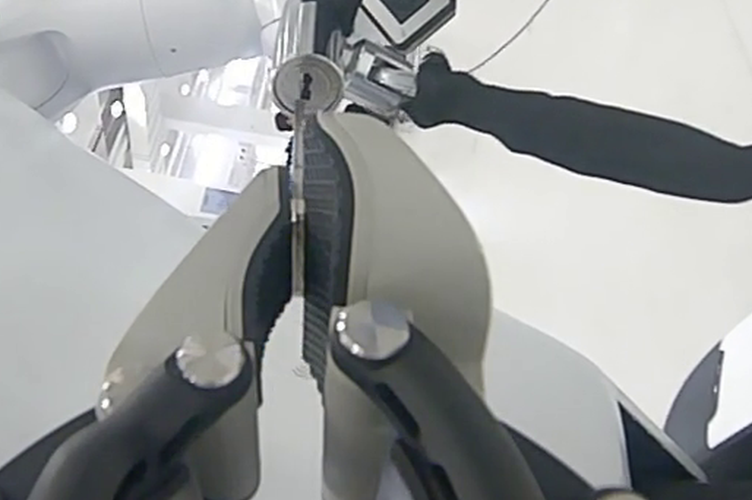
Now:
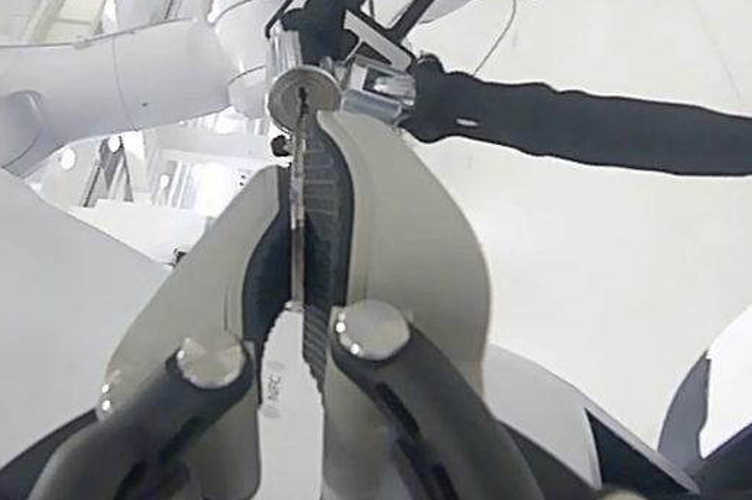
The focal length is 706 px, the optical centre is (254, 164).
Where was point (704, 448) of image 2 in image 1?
[712, 438]
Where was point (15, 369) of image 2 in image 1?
[46, 313]
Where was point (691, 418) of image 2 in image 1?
[699, 409]
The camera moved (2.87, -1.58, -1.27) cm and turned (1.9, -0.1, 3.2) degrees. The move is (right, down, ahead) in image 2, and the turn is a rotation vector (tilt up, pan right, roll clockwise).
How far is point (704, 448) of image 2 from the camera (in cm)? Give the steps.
Match in image 1: (712, 438)
Lens distortion: too large to triangulate
Estimated depth ~ 76.6 cm
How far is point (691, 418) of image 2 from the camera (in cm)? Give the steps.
Match in image 1: (699, 409)
Lens distortion: too large to triangulate
Estimated depth ~ 81.1 cm
